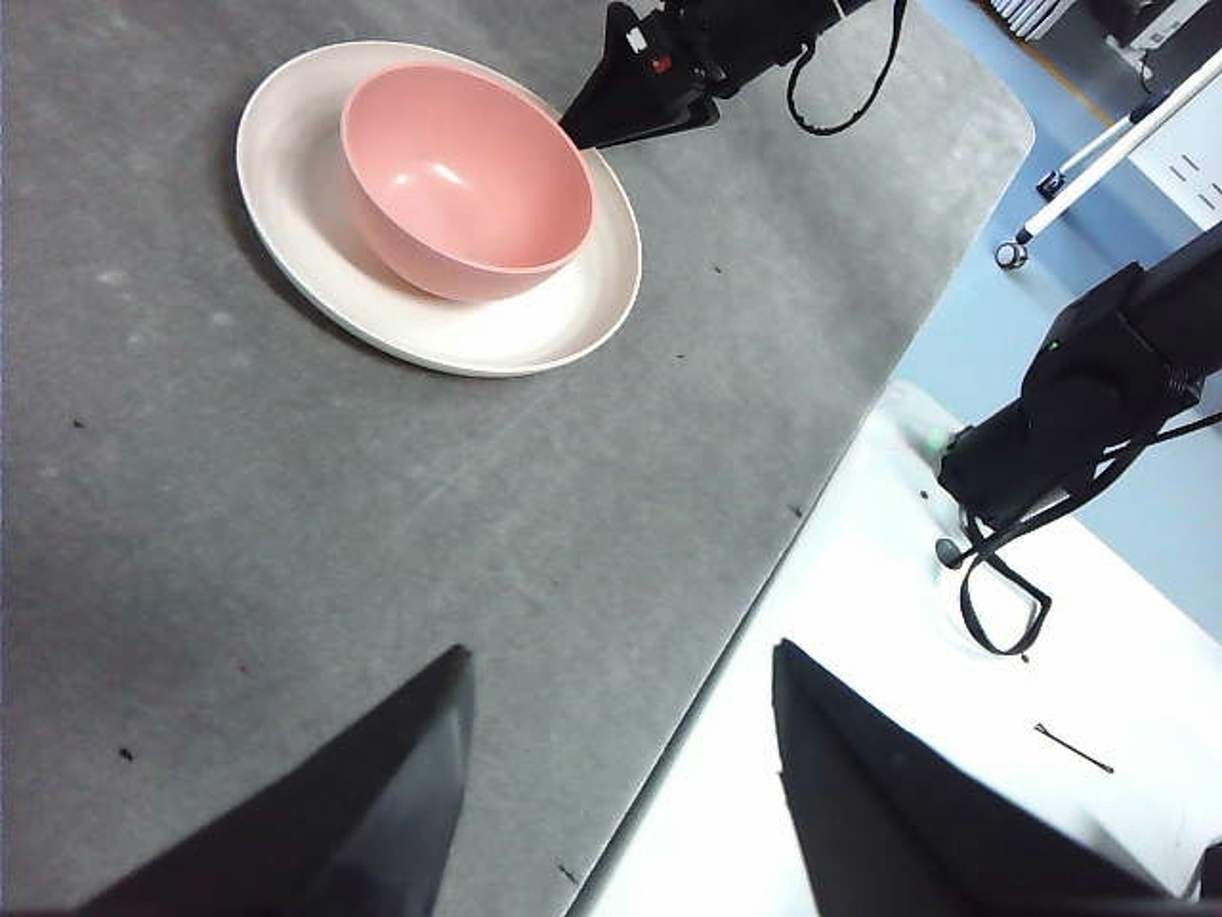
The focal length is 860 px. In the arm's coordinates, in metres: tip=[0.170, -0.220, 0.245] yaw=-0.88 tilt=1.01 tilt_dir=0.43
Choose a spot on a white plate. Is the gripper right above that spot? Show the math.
White plate: pixel (541, 329)
Going straight down, the gripper lands at: (370, 897)
Error right in the image ≈ 0.039 m
Error up in the image ≈ 0.259 m
Image right, in the arm's axes = (cos(yaw), sin(yaw)) = (cos(-0.88), sin(-0.88)) = (0.637, -0.771)
Image up, in the arm's axes = (-sin(yaw), cos(yaw)) = (0.771, 0.637)
Move = error right × image right + error up × image up = 0.039 × (0.637, -0.771) + 0.259 × (0.771, 0.637) = (0.225, 0.135) m
Target = tip + move = (0.170, -0.220) + (0.225, 0.135) = (0.395, -0.085) m
Length of the move = √(0.225² + 0.135²) = 0.262 m
Lined up (within 0.02 m)? 0.262 ≥ 0.02, so no
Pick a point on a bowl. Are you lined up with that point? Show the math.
Bowl: pixel (472, 191)
Going straight down, the gripper lands at: (370, 897)
Error right in the image ≈ -0.007 m (measured parallel to the ground, though from here the point appears right of the landing spot)
Error up in the image ≈ 0.329 m
Image right, in the arm's axes = (cos(yaw), sin(yaw)) = (cos(-0.88), sin(-0.88)) = (0.637, -0.771)
Image up, in the arm's axes = (-sin(yaw), cos(yaw)) = (0.771, 0.637)
Move = error right × image right + error up × image up = -0.007 × (0.637, -0.771) + 0.329 × (0.771, 0.637) = (0.249, 0.215) m
Target = tip + move = (0.170, -0.220) + (0.249, 0.215) = (0.419, -0.005) m
Length of the move = √(0.249² + 0.215²) = 0.329 m
Lined up (within 0.02 m)? 0.329 ≥ 0.02, so no
